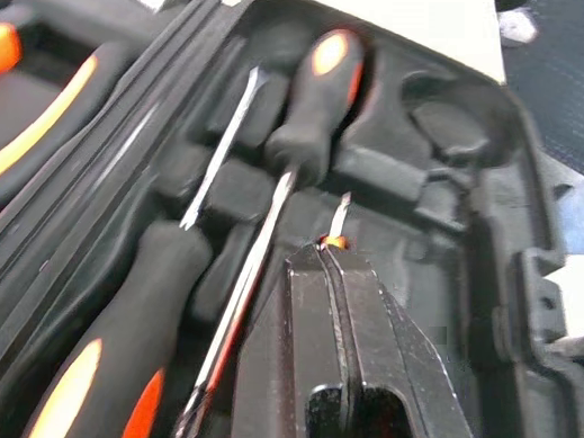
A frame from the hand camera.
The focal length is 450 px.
<question>How far do you reckon the spot at (228, 178) is from the spot at (488, 204), in metres?</question>
<answer>approximately 0.096 meters</answer>
<question>What is the depth value of the spot at (488, 204), in metres?</question>
<answer>approximately 0.165 meters</answer>
<question>The spot at (80, 301) and the spot at (343, 224): which is further from the camera?</question>
<answer>the spot at (343, 224)</answer>
<question>Between the spot at (216, 315) and the spot at (228, 178), which is at greater depth?</question>
<answer>the spot at (228, 178)</answer>
<question>The spot at (324, 351) — depth, in metres?</question>
<answer>approximately 0.061 meters</answer>
<question>From where this photo was taken, how far away is the spot at (401, 175), in metres?</question>
<answer>approximately 0.163 meters</answer>
<question>how far apart the spot at (401, 175) and the spot at (80, 301)
In metres, please.</question>
<answer>approximately 0.113 meters</answer>
